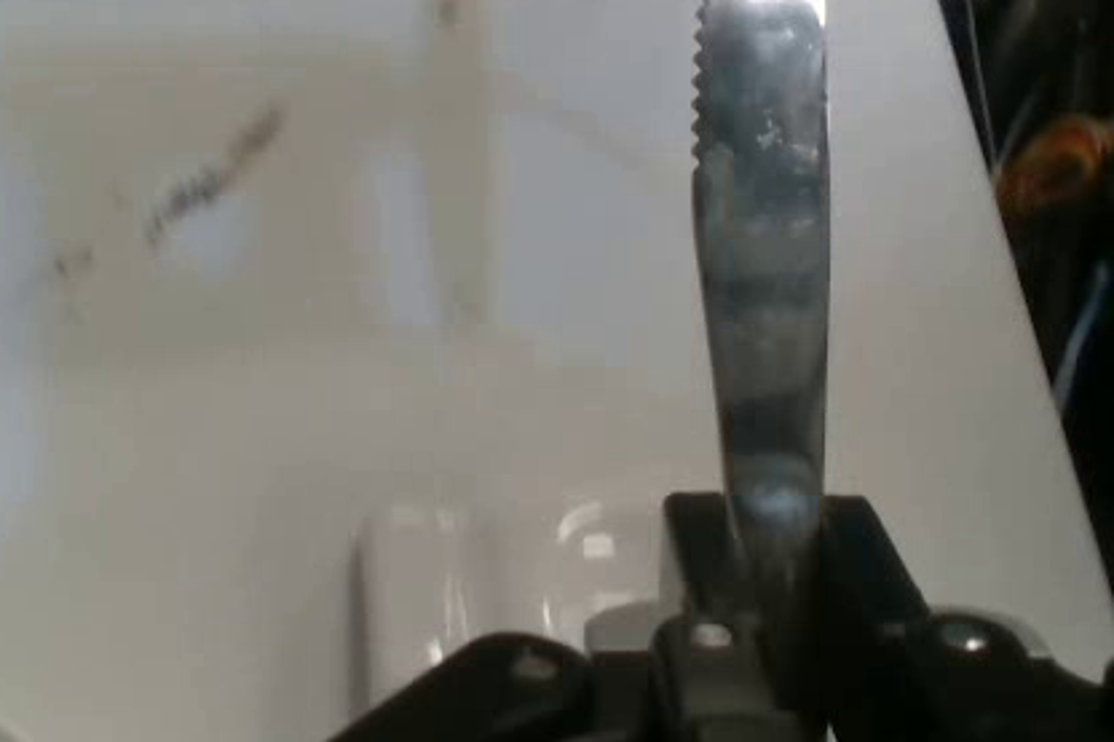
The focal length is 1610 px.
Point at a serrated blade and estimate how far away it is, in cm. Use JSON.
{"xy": [759, 188], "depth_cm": 17.7}
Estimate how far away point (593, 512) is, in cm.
31.5
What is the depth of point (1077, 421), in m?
0.708
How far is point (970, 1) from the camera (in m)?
0.827
